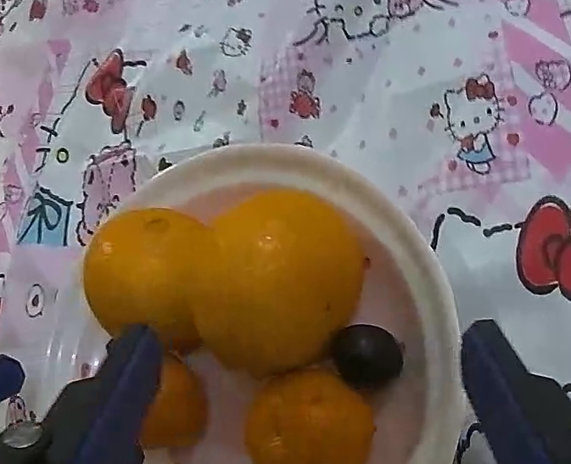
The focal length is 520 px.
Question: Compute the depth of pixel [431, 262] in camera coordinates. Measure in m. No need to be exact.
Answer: Pixel [431, 262] sits about 0.16 meters away.

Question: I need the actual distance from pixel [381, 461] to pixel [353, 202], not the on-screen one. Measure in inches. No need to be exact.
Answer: approx 4 inches

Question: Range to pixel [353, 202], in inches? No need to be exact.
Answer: Somewhere near 7 inches.

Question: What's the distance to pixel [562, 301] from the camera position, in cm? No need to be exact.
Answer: The camera is 14 centimeters from pixel [562, 301].

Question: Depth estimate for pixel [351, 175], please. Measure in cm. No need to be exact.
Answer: 19 centimeters from the camera.

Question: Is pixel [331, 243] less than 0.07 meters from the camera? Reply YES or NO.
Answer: NO.

